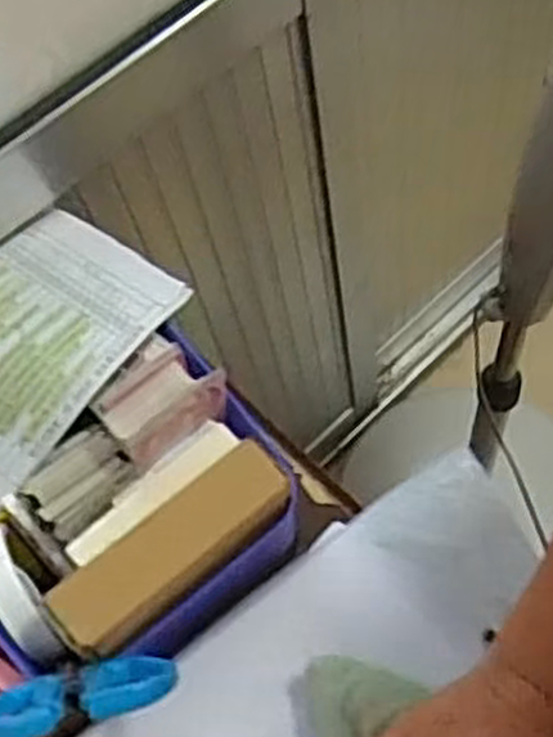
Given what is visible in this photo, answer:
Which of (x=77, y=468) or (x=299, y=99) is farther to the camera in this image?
(x=299, y=99)

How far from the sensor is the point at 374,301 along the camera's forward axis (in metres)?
1.697

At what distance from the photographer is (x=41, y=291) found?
0.672 m

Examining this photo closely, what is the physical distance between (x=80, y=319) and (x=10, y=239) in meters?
0.088

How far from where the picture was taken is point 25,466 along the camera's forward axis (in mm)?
642

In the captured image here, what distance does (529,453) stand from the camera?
5.043 feet

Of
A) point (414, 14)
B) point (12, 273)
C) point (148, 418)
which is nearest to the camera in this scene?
point (148, 418)

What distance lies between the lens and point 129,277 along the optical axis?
0.683 metres

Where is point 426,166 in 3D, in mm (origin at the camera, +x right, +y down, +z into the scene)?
(221, -297, 1479)

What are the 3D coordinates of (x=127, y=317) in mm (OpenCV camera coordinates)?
(-93, -33, 664)

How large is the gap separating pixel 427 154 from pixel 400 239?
178 millimetres

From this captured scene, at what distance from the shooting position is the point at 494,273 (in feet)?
5.170

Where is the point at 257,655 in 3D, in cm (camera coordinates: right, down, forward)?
(-1.0, 16.8, 60.6)

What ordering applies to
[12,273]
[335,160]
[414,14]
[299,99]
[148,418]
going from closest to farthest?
[148,418], [12,273], [299,99], [414,14], [335,160]

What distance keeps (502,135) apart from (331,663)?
1.069 m

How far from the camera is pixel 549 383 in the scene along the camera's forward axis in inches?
60.06

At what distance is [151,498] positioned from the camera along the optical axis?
606 mm

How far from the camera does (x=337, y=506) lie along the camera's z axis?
0.683m

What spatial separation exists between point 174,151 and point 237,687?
16.24 inches

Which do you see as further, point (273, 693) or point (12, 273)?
point (12, 273)

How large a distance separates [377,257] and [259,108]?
79.7cm

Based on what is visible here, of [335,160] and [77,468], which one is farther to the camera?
[335,160]

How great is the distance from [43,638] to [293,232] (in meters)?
0.567
